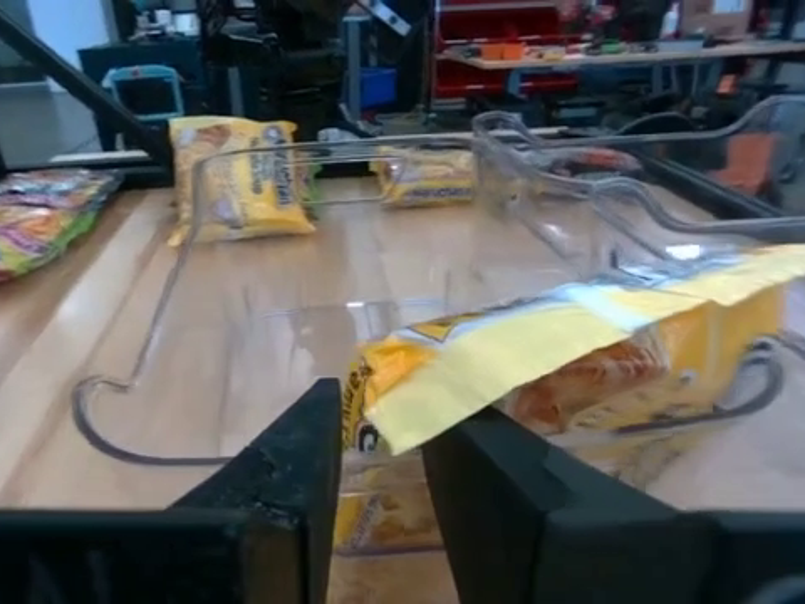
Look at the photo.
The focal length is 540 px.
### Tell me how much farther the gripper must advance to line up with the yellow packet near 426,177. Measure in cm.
42.5

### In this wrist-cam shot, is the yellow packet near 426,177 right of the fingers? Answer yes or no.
yes

